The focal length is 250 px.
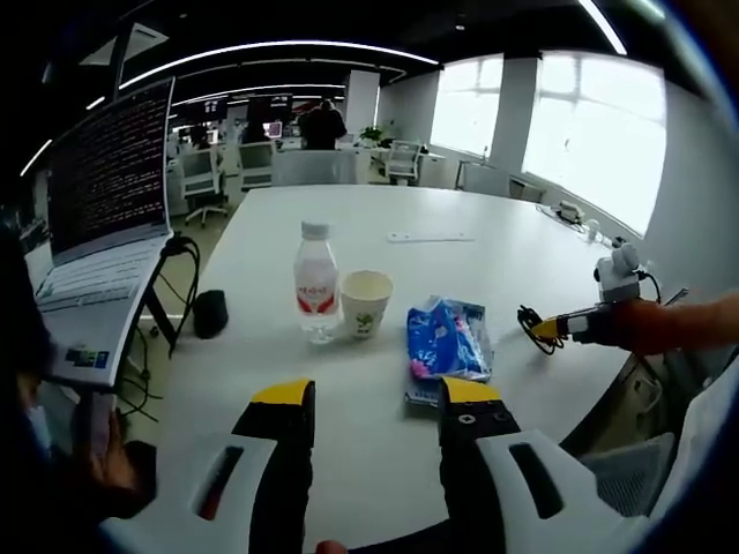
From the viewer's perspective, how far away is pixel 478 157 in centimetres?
316.6

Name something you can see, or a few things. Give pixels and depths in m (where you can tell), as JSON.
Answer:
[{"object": "thin white strip", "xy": [432, 238], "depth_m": 0.677}, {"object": "blue tissue pack", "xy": [445, 342], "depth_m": 0.312}, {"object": "open laptop", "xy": [106, 221]}, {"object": "water bottle", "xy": [315, 282]}, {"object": "cable", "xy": [531, 320]}, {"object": "round white table", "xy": [462, 221], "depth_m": 0.846}]

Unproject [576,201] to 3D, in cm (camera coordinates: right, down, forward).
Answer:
(210.4, -77.3, 183.4)

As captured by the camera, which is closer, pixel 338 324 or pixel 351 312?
pixel 351 312

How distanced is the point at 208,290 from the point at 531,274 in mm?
768

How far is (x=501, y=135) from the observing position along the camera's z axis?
2633 mm

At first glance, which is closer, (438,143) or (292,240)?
(292,240)

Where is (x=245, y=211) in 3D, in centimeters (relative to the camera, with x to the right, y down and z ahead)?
(-44.7, -21.6, 72.9)

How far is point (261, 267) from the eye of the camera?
0.47 meters

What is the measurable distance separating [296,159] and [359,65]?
548.8 cm

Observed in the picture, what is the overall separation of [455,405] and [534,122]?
3.37 meters

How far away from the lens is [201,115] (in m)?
2.12

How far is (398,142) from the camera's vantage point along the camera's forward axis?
315.4 centimetres

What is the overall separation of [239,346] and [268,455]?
304 millimetres

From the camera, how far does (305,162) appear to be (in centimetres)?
106.3

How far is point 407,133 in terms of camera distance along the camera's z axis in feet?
16.06

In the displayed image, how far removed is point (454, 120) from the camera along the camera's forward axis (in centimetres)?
353.8

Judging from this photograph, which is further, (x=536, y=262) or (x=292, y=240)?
(x=536, y=262)
